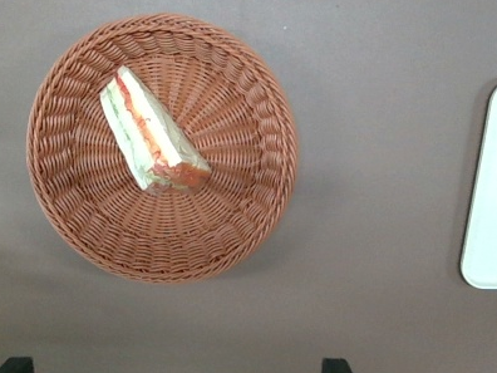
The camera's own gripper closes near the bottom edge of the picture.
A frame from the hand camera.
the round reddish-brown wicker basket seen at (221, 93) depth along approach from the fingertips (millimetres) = 409
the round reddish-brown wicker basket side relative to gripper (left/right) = right
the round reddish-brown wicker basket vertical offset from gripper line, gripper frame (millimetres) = 117 up
